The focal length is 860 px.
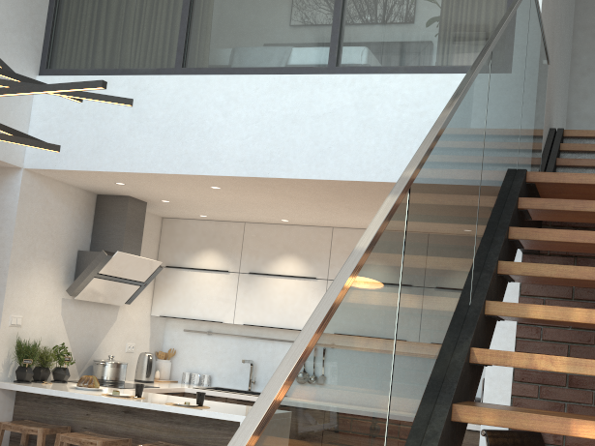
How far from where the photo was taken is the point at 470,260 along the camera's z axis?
2939mm

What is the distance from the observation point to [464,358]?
2686 millimetres

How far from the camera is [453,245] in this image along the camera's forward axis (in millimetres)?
2616

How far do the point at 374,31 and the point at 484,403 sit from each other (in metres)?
3.45

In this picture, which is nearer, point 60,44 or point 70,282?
point 60,44

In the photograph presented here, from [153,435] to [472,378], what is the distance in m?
3.55

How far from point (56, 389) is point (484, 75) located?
417 centimetres

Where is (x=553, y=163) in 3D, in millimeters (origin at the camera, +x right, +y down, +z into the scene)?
(1698, -397, 5651)

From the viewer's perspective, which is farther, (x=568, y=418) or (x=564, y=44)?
(x=564, y=44)

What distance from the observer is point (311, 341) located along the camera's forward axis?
1.42 meters

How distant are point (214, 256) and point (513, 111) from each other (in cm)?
463

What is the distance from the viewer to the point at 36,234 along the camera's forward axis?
651cm

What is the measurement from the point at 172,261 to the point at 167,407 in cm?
268

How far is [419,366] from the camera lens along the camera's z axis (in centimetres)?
225

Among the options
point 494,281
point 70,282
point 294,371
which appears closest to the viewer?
point 294,371

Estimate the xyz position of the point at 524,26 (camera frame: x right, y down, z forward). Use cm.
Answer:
(106, -92, 401)

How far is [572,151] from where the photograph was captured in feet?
19.7

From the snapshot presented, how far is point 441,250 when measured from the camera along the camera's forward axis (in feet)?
8.03

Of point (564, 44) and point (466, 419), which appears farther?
point (564, 44)

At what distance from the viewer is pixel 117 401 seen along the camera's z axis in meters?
5.76

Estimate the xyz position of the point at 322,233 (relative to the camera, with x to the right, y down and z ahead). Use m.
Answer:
(0.23, 0.10, 7.68)

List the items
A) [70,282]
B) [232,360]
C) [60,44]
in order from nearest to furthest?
1. [60,44]
2. [70,282]
3. [232,360]

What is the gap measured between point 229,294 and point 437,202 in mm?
5669
